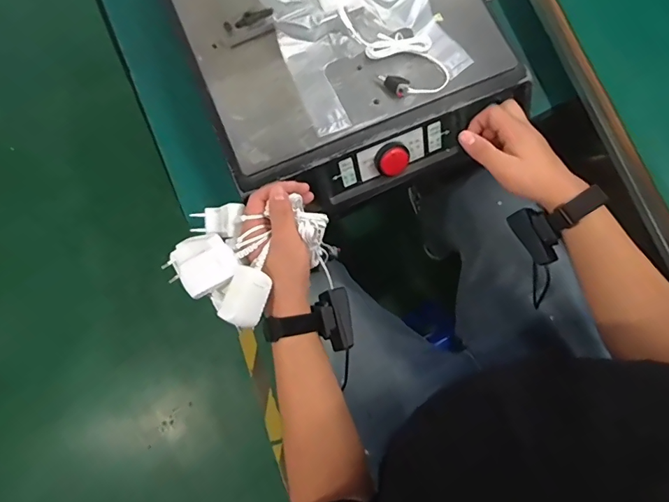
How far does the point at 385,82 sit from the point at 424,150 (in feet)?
0.333

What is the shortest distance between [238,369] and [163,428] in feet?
0.778

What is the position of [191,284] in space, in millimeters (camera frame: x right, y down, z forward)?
(-147, 35, 448)

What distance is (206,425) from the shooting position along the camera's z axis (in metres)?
1.138

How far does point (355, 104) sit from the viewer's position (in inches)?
20.54

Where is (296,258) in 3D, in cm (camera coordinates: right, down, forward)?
(-4.1, 0.8, 47.6)

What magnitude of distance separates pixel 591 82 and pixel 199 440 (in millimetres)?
1125

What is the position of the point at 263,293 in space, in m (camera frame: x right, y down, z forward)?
(-0.074, 0.044, 0.456)

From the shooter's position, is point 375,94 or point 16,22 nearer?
point 375,94

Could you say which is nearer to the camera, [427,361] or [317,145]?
[317,145]

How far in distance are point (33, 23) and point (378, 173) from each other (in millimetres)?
1123

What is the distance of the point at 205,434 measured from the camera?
1.135 metres

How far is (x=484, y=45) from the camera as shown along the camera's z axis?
0.541 meters

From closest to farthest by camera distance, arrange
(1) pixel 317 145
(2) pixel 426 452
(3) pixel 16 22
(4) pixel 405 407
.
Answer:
(2) pixel 426 452
(1) pixel 317 145
(4) pixel 405 407
(3) pixel 16 22

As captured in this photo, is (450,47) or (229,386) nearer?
(450,47)

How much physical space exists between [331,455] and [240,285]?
19.3cm

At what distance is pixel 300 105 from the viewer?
520 millimetres

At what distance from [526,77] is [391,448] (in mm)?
456

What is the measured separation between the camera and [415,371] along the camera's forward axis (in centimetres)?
62.4

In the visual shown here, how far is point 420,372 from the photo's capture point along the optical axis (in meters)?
0.626

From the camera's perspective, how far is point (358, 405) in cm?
56.7

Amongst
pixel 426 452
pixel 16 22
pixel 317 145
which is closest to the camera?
pixel 426 452

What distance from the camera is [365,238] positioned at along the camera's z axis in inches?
48.02
